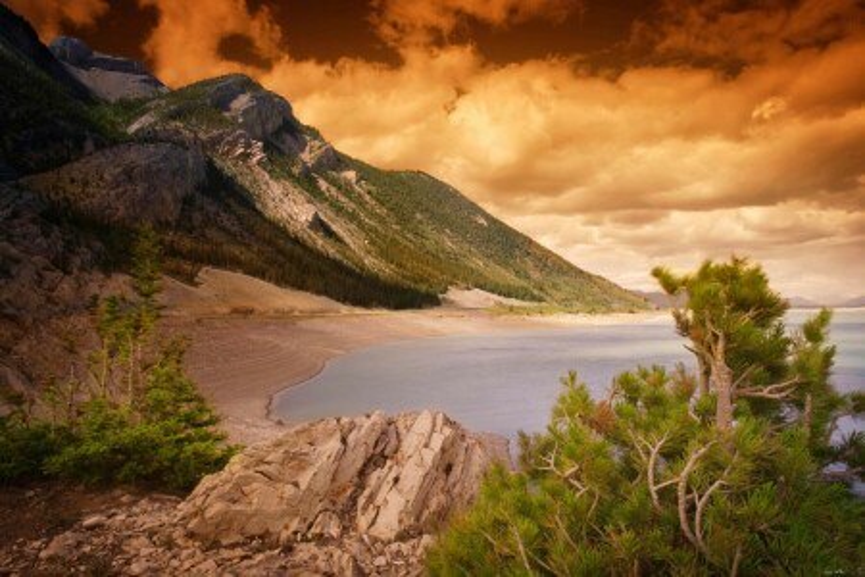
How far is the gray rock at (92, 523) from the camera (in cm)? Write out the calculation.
Edge pixels: (81, 526), (106, 518)
True size: about 33.9 cm
Apparent size = sqrt((106 - 81)^2 + (526 - 518)^2) = 26 px
Focal length: about 420 px
Distance = focal length * true size / apparent size = 420 * 33.9 / 26 = 547.6 cm
